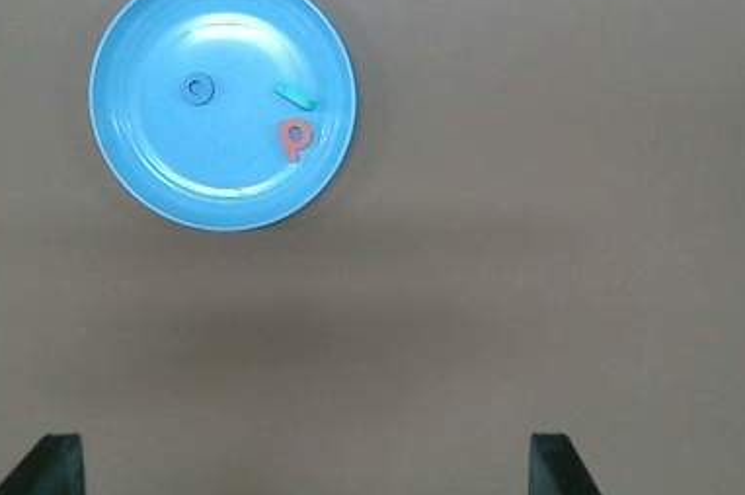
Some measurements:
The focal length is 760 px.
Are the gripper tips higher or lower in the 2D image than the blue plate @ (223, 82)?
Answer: The gripper tips are lower in the 2D image.
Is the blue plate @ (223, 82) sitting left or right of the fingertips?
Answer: Left, no doubt.
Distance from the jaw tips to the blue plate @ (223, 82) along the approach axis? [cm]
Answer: 42.7 centimeters.
